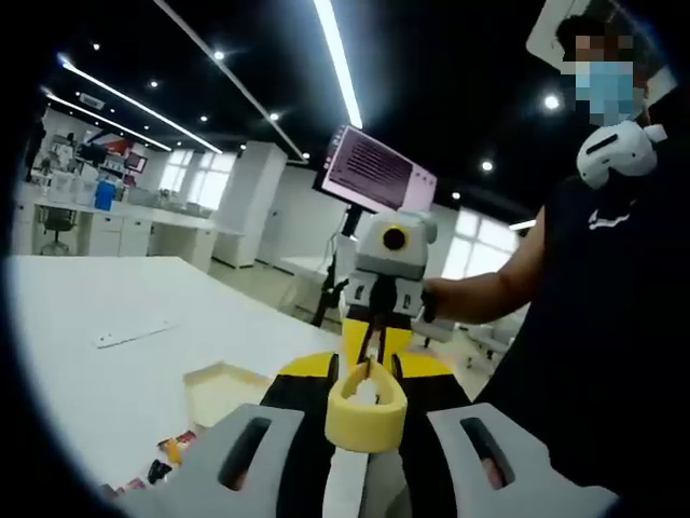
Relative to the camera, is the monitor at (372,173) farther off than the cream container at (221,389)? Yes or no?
Yes
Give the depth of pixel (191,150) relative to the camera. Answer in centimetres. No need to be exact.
Roughly 459 centimetres from the viewpoint.
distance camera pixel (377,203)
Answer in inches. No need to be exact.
Its depth is about 40 inches.
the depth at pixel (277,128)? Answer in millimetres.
The depth is 3222 millimetres.
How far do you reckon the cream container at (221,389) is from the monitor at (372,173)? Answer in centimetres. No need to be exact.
96 centimetres or so.
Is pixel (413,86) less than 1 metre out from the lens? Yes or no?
No
